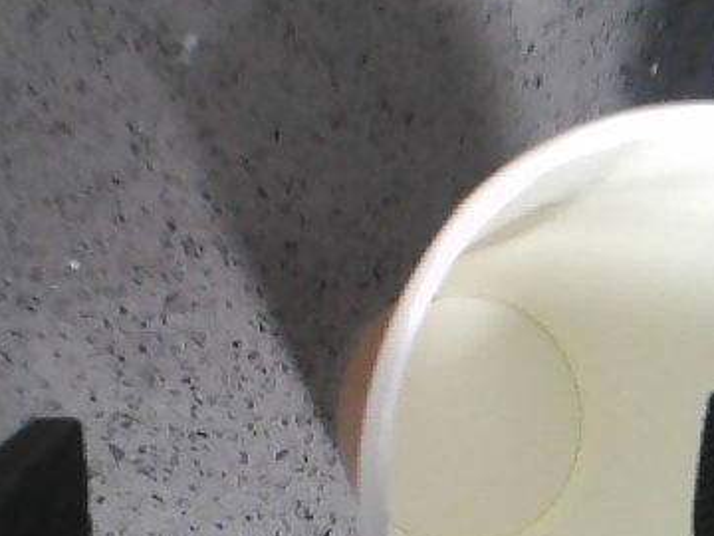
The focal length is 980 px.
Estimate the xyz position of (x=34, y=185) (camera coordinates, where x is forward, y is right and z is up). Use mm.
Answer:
(227, -74, 19)

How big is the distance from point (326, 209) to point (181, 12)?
0.193 ft

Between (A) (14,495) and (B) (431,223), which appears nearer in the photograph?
(A) (14,495)

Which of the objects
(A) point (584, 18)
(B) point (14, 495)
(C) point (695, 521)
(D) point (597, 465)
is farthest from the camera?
(A) point (584, 18)

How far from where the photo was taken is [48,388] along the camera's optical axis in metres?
0.223

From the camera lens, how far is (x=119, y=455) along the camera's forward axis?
0.224 metres

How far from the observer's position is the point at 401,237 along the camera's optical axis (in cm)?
23.6

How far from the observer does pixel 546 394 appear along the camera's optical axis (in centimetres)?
23.3

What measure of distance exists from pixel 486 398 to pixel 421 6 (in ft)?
0.321

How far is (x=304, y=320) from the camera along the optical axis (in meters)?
0.232

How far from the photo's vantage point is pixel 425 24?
0.791ft

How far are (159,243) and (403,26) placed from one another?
8.0 centimetres

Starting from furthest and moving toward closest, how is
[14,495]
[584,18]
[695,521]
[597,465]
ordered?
[584,18], [597,465], [695,521], [14,495]

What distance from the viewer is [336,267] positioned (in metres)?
0.234

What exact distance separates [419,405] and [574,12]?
0.107 meters

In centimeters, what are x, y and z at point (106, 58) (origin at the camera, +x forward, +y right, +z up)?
(23.1, -5.9, 5.0)

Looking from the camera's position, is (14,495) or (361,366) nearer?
(14,495)

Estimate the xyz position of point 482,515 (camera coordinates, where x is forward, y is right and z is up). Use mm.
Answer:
(228, 29, -57)

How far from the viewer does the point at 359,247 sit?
0.235 m

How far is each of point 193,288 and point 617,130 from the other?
13.6 cm

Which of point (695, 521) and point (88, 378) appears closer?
point (695, 521)

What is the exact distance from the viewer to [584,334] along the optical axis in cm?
21.6

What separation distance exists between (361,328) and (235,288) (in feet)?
0.103
